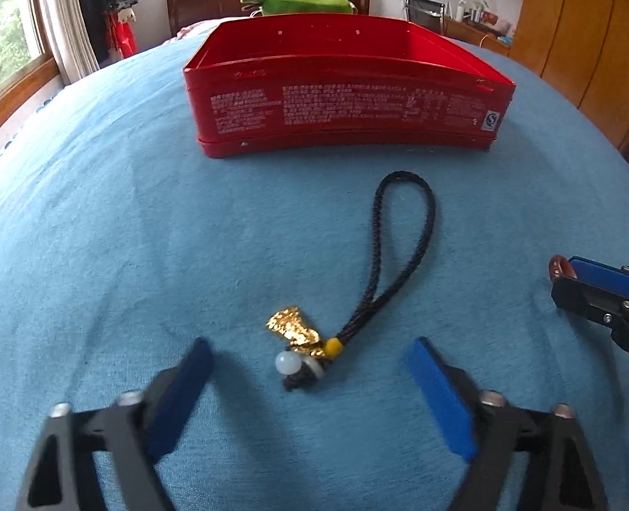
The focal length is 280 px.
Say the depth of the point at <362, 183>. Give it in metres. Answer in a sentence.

From the lens, the point at <362, 183> is about 0.169 metres away.

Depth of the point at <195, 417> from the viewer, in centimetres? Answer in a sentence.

From the viewpoint of this photo, the point at <195, 417> is 9.5 centimetres away.

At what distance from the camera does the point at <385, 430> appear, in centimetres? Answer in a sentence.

The point at <385, 430> lies at roughly 9.5 centimetres from the camera.

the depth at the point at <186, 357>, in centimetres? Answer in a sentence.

The camera is separated from the point at <186, 357> by 8.9 centimetres.

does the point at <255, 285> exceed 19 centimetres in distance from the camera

No.

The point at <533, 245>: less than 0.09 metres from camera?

No.

